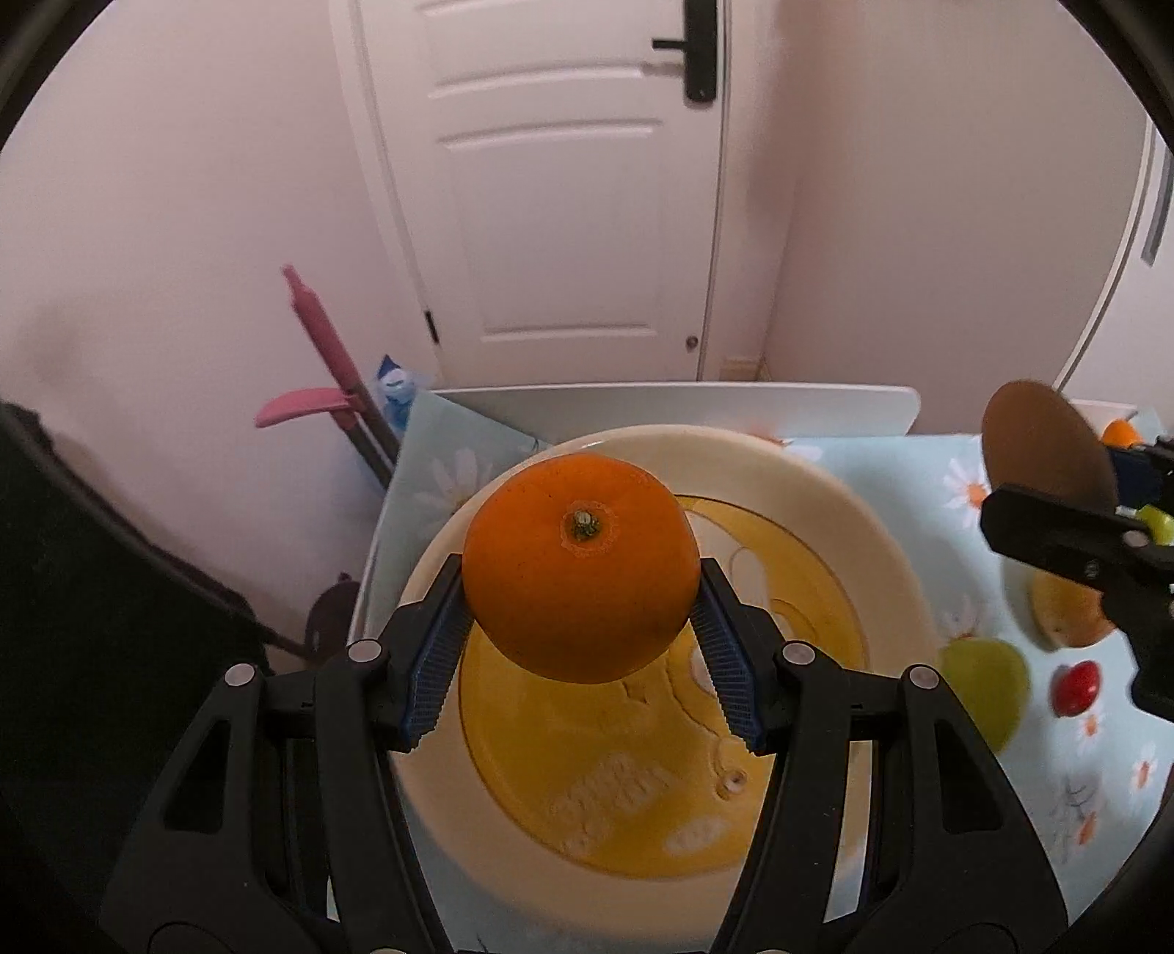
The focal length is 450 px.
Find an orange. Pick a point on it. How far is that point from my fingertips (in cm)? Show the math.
Where the fingertips would meet: pixel (583, 567), depth ≈ 13.1 cm
Orange: pixel (580, 568), depth ≈ 8.2 cm
Ahead = object depth − fingertip depth = 8.2 − 13.1 = -4.9 cm
Right of the fingertips ≈ 0.0 cm
Down from the fingertips ≈ -1.3 cm
Distance = √(ahead² + right² + down²) = √((-4.9)² + 0.0² + (-1.3)²) = 5.1 cm
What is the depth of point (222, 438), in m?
0.50
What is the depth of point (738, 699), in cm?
7.2
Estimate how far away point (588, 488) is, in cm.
9.4
